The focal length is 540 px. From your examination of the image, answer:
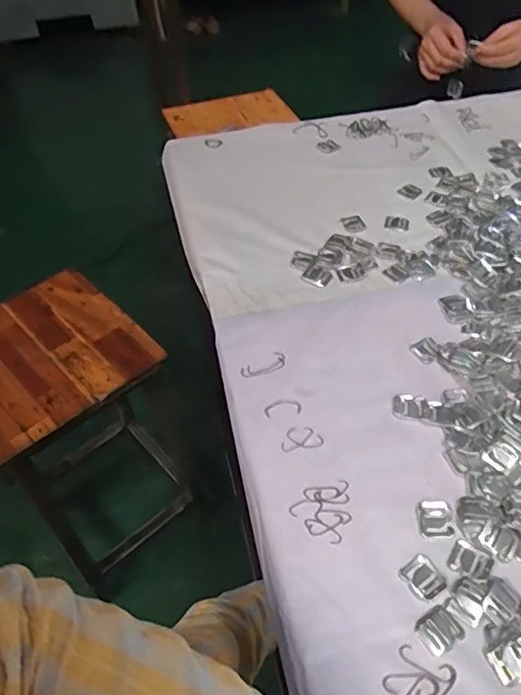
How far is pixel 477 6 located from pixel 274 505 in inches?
40.12

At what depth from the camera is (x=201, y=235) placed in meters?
0.786

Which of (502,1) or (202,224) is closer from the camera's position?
(202,224)

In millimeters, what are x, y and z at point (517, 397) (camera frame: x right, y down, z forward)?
(273, 54, 572)

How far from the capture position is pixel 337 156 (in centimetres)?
91.9

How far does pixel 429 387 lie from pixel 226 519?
2.687 feet

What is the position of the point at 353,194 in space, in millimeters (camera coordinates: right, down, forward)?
(142, -233, 834)

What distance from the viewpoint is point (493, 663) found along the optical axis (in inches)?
16.70

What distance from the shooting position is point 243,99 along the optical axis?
138.3cm

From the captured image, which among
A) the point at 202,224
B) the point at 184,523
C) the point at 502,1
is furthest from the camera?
the point at 184,523

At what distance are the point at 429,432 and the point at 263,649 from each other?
47.5 centimetres

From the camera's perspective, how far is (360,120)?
0.971m

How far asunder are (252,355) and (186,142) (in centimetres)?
48.0

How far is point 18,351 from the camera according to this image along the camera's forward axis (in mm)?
875

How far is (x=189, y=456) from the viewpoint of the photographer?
1.357m

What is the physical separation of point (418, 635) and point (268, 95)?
4.274 feet

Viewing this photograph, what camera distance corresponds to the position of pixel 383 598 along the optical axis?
0.458m

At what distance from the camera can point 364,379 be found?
60.6 centimetres

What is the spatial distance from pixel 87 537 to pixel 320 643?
1037 mm

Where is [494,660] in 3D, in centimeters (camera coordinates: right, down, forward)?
(18.8, 25.2, 42.5)

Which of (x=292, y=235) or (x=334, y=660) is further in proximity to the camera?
(x=292, y=235)

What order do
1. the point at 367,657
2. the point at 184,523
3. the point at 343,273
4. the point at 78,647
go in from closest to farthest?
the point at 78,647, the point at 367,657, the point at 343,273, the point at 184,523

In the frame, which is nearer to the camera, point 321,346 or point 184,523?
point 321,346
